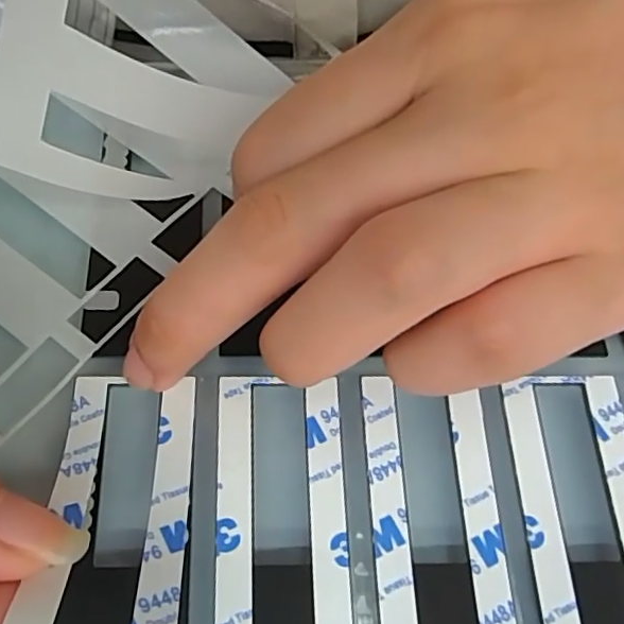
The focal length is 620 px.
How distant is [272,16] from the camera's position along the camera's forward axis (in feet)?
0.720

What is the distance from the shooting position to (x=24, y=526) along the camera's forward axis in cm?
9.8

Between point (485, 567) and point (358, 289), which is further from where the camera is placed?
point (485, 567)

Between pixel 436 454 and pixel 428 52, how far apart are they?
8.4 cm

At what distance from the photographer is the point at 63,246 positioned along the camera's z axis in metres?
0.168

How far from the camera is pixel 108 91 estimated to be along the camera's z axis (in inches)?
5.71

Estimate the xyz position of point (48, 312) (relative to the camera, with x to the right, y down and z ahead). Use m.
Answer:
(-0.064, 0.001, 0.145)

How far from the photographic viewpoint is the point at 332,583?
121mm

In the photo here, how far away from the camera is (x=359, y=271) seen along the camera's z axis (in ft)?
0.313

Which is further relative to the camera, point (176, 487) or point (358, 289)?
point (176, 487)

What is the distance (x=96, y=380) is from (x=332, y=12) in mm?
151

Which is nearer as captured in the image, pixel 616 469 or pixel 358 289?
pixel 358 289

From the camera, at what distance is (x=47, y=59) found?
137 mm

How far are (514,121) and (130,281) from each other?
93mm

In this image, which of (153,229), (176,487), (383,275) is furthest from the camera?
(153,229)

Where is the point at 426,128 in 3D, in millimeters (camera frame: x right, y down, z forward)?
(19, -30, 109)

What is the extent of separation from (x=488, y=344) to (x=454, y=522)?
0.054 m

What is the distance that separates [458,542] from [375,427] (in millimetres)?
31

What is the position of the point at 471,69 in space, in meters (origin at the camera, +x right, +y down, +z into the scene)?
(0.027, -0.040, 0.111)

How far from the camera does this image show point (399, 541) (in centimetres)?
12.6

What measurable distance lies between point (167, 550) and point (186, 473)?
0.73 inches

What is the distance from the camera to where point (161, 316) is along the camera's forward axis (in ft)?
0.388

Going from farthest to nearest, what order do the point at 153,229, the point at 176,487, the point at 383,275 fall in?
the point at 153,229
the point at 176,487
the point at 383,275
